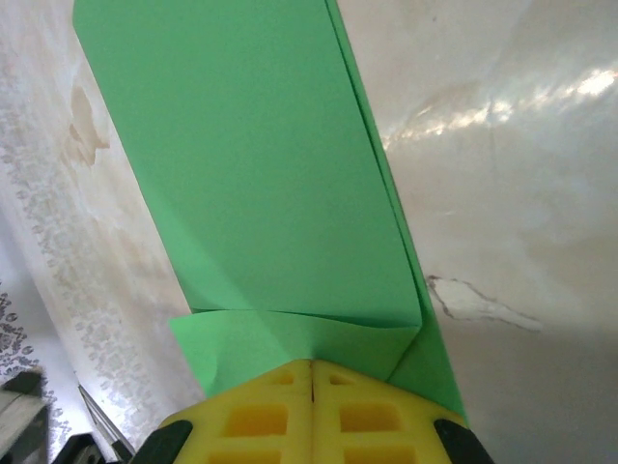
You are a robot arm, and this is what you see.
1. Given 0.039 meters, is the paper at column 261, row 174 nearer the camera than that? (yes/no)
No
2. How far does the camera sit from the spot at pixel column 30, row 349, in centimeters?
59.9
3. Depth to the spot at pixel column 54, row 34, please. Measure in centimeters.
14.1
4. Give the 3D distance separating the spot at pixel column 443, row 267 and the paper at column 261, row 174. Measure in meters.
0.042
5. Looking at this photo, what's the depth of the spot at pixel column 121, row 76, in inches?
4.4
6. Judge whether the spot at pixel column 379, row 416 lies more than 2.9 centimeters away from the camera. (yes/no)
Yes
